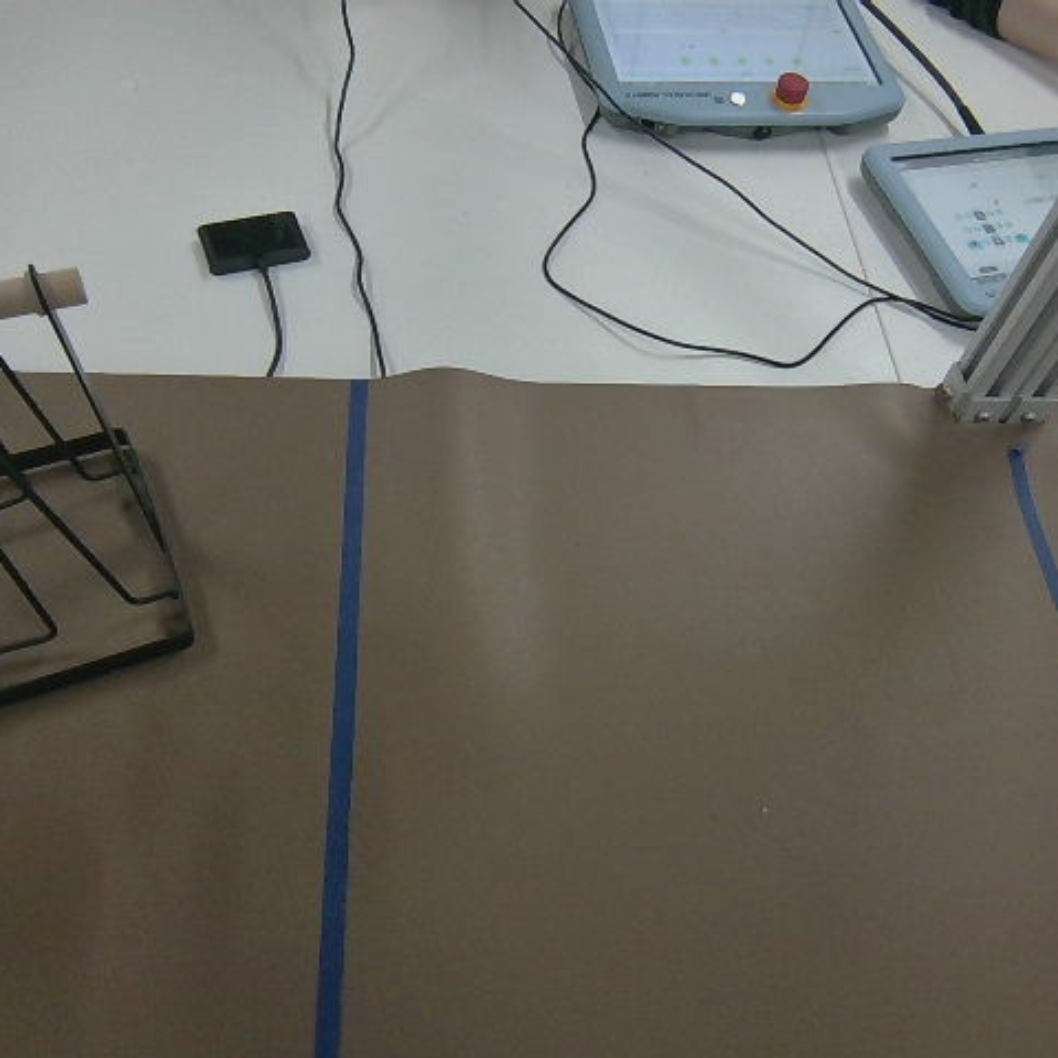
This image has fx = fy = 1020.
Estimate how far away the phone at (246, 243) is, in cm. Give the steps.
Physical size ≈ 7.2 cm
Endpoints: (205, 251), (303, 234)
Apparent size = √((303 − 205)² + (251 − 234)²) = 99 px
Distance = focal length × physical size / apparent size = 1020 × 7.2 / 99 = 74.2 cm
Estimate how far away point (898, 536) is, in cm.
59.5
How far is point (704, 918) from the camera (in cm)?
46.2
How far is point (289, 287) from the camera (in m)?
0.772
